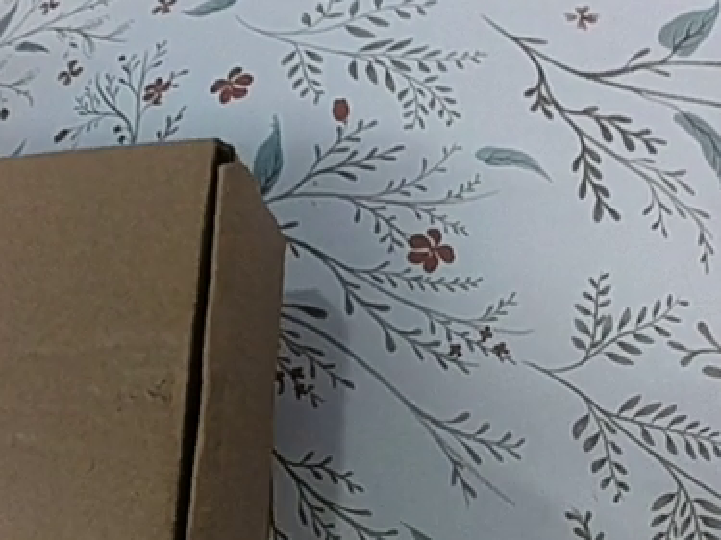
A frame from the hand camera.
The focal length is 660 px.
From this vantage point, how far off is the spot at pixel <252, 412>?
14.7 cm
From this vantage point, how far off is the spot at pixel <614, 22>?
20.9 cm
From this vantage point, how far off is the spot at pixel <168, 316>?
12.5 cm
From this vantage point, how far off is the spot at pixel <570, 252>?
18.8 cm
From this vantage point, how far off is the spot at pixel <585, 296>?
18.3 cm
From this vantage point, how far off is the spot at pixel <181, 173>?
13.4 cm
